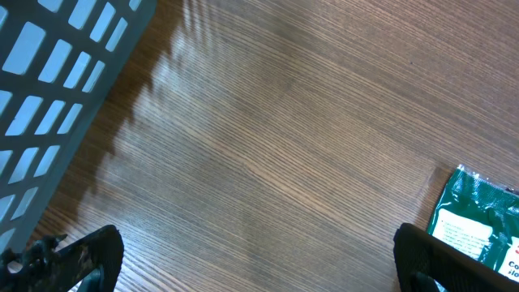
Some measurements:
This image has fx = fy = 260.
Relative to my fingers, the green package at [474, 218] is on my right.
Looking down the gripper's axis, the fingertips are behind the green package at [474, 218] by thirteen centimetres.
